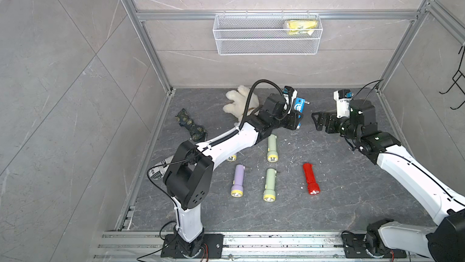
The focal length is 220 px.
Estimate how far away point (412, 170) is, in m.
0.498
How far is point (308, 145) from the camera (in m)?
1.003
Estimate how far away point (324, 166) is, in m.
0.942
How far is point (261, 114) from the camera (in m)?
0.695
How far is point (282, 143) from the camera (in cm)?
101.1
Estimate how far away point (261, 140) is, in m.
0.672
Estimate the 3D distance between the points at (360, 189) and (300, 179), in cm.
23.8
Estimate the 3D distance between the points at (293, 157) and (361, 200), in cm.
30.4
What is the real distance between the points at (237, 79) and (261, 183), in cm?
59.7
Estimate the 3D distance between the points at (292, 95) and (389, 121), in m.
0.638
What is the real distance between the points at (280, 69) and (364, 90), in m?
0.484
